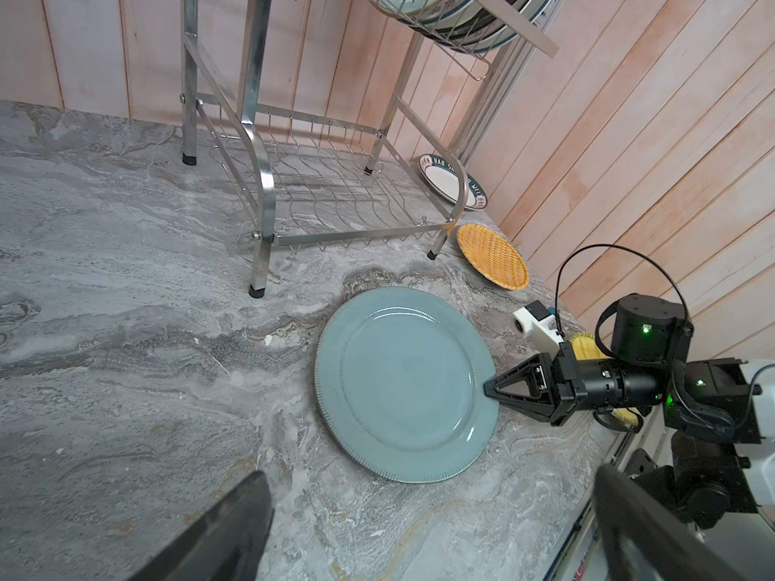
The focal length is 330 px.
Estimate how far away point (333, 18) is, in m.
0.527
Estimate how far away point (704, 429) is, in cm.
32.6
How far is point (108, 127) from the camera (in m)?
0.414
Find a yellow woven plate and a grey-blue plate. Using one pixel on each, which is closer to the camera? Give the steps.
Yellow woven plate: pixel (487, 249), depth ~ 68.8 cm
Grey-blue plate: pixel (403, 361), depth ~ 40.6 cm
Depths: 40.6 < 68.8
Closer: grey-blue plate
